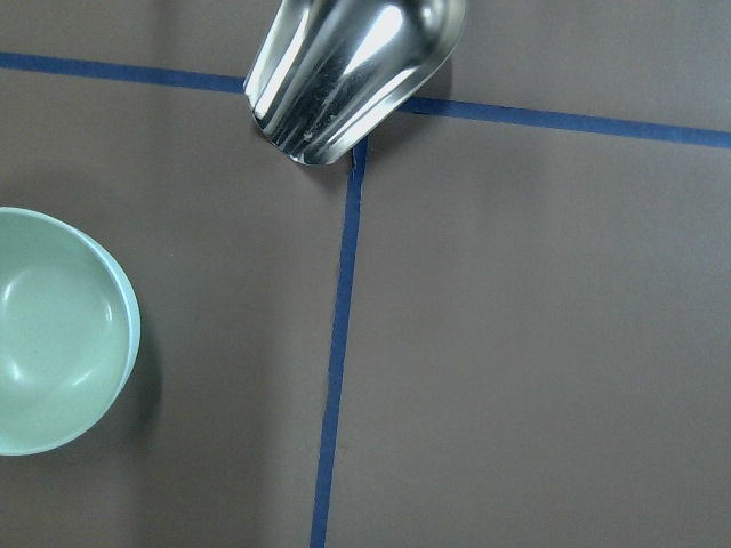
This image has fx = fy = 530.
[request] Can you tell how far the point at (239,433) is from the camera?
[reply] About 35 centimeters.
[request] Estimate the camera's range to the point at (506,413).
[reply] About 35 centimeters.
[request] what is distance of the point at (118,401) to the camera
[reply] About 35 centimeters.
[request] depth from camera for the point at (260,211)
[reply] About 34 centimeters.
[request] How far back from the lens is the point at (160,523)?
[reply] About 35 centimeters.
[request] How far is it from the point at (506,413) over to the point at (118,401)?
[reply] About 26 centimeters.
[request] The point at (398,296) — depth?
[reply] About 35 centimeters.
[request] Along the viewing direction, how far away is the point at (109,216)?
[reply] About 34 centimeters.
